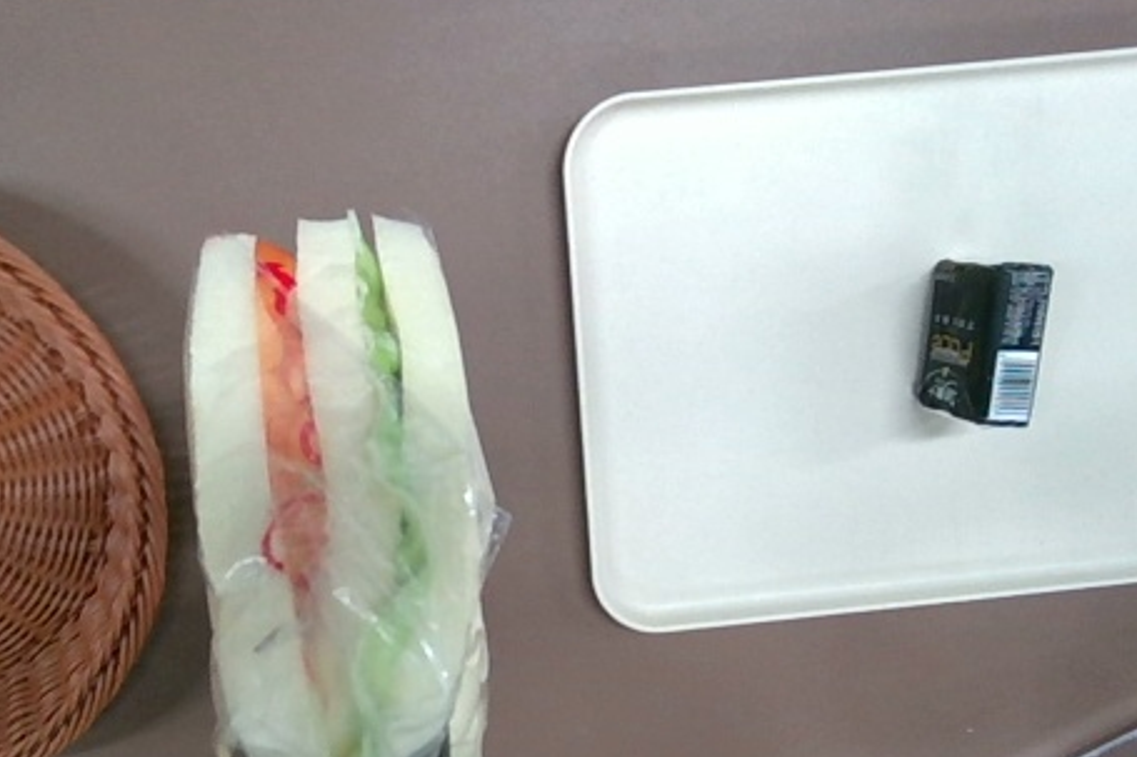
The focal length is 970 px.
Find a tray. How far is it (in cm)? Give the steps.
Pixel: (763, 228)
Edge pixels: (903, 70), (952, 597)
Span in the image = √((952 - 903)² + (597 - 70)²) = 529 px
Actual span ≈ 26.8 cm
Distance = focal length · actual span / span in the image = 970 · 26.8 / 529 = 49.1 cm
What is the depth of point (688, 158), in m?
0.46
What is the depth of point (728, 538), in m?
0.50
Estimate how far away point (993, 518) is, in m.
0.50
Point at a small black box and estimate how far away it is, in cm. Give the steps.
Pixel: (990, 308)
Edge pixels: (972, 419), (994, 266)
Span in the image = √((994 - 972)² + (419 - 266)²) = 155 px
Actual span ≈ 6.9 cm
Distance = focal length · actual span / span in the image = 970 · 6.9 / 155 = 43.2 cm
